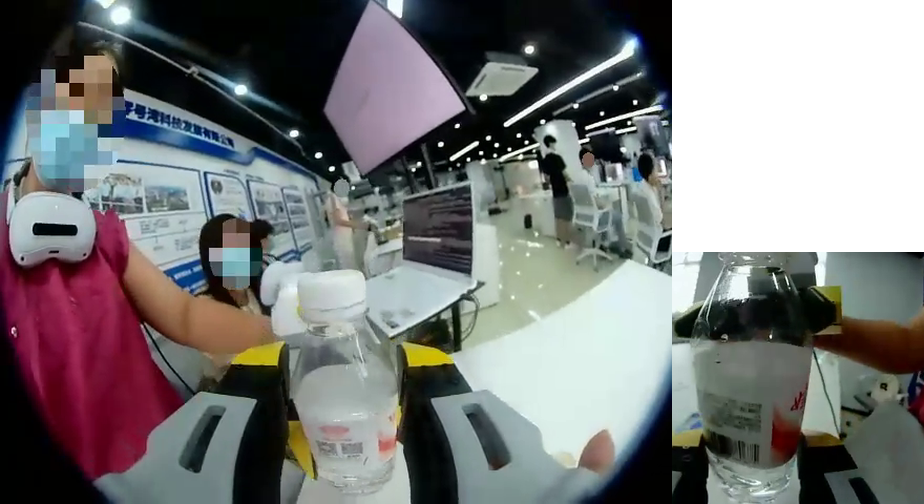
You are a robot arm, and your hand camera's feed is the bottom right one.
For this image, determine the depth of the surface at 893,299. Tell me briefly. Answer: That's 213cm.
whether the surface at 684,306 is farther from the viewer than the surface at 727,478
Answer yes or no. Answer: yes
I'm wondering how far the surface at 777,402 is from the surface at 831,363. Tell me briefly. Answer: Around 168cm.
